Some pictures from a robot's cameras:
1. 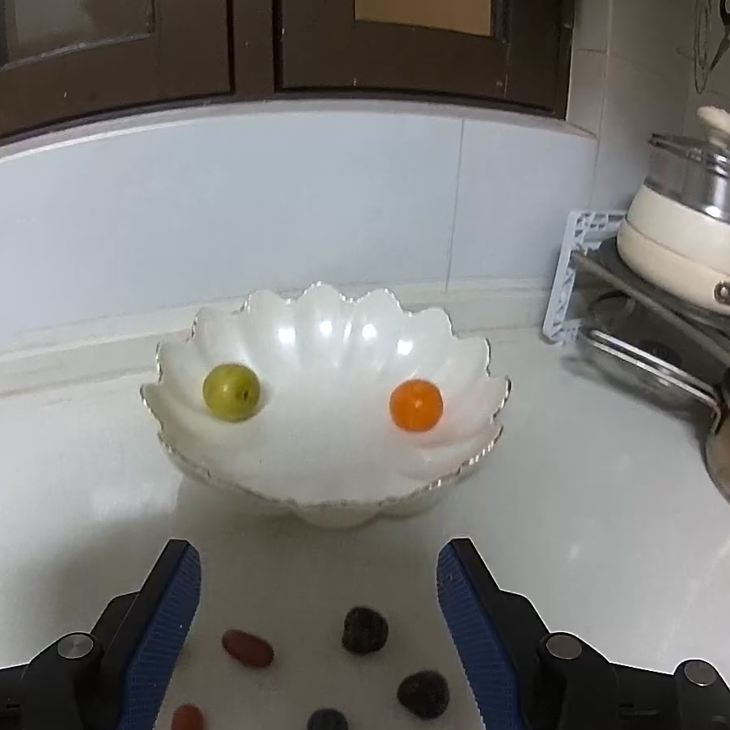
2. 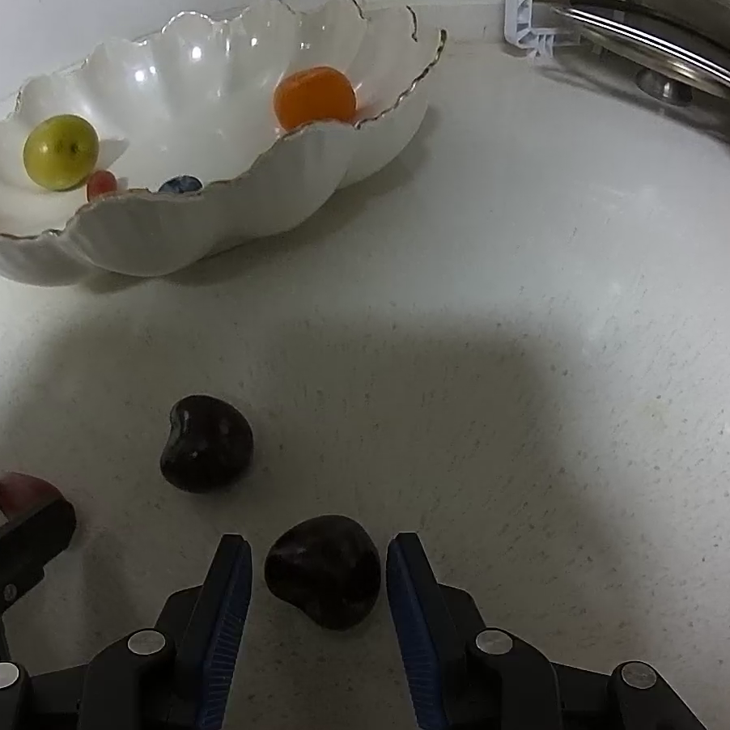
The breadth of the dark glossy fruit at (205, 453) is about 2.6 cm.
